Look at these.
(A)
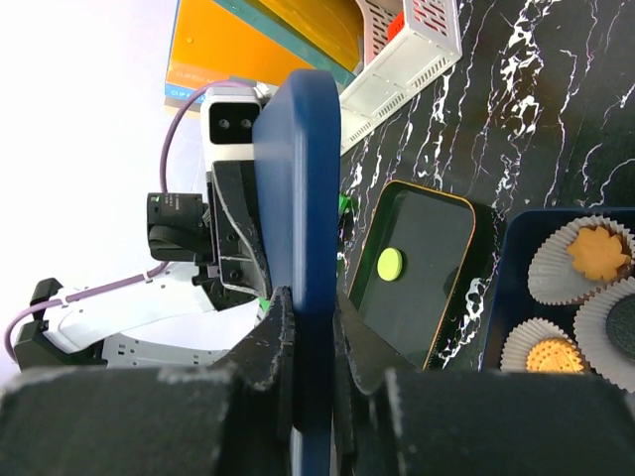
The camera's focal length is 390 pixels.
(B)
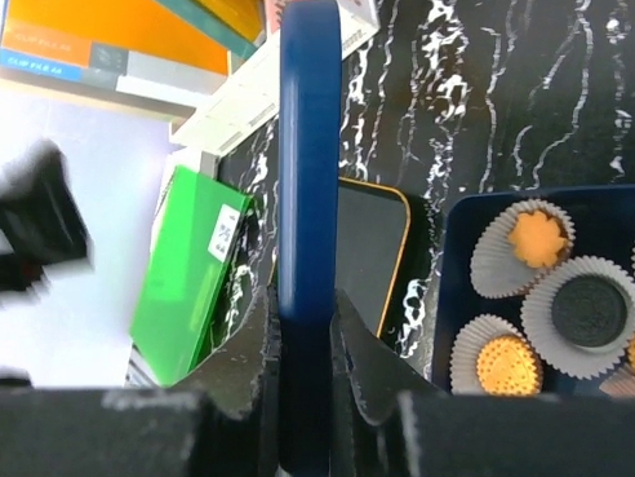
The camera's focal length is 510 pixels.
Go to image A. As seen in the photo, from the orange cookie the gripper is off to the left.
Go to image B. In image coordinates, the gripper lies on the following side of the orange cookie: left.
